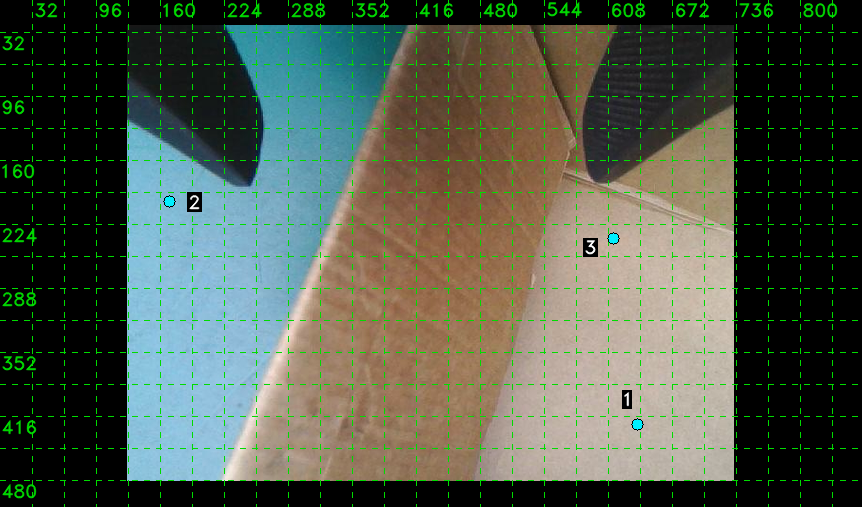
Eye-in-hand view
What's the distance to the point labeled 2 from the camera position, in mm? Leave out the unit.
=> 208
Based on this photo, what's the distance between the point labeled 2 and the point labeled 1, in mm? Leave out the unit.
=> 222
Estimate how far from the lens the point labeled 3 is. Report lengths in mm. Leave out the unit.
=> 214
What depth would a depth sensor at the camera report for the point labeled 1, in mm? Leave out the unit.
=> 195
